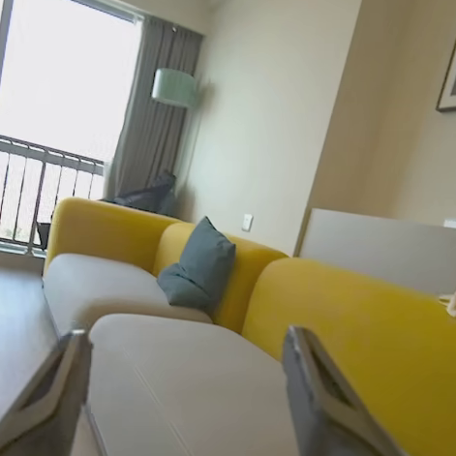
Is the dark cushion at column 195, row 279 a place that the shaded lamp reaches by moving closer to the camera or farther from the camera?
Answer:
closer
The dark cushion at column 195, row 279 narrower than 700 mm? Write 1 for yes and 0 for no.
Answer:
1
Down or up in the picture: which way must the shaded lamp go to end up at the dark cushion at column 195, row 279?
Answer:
down
